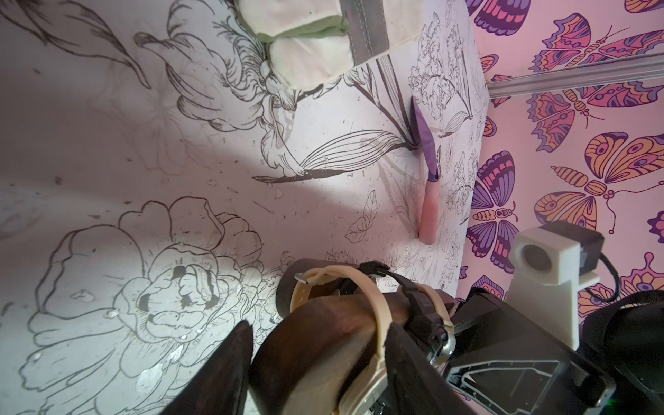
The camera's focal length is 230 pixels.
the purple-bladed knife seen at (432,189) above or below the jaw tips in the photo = above
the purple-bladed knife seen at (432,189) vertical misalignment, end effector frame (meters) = 0.05 down
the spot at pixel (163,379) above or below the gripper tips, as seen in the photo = below
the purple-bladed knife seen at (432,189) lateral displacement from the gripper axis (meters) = 0.16 to the right
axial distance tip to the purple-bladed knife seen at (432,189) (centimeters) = 25
